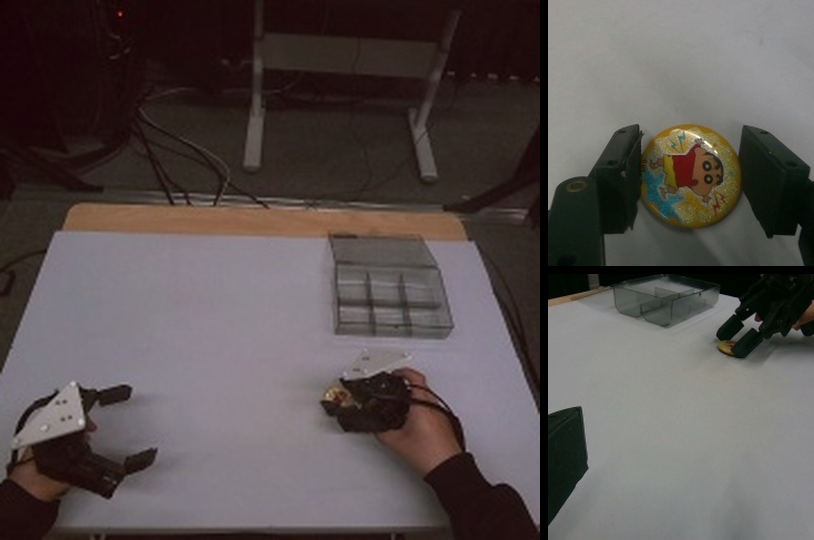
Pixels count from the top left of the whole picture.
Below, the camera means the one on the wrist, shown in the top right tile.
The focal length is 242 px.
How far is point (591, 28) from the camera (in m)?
0.140
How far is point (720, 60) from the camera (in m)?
0.133
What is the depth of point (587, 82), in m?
0.126
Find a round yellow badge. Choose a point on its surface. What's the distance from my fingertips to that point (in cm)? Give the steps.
Where the fingertips would meet: at (685, 146), depth ≈ 11.2 cm
Round yellow badge: at (690, 176), depth ≈ 8.7 cm
Ahead = object depth − fingertip depth = 8.7 − 11.2 = -2.5 cm
Right of the fingertips ≈ 0.0 cm
Down from the fingertips ≈ 0.9 cm
Total distance = √(ahead² + right² + down²) = √((-2.5)² + 0.0² + 0.9²) = 2.7 cm
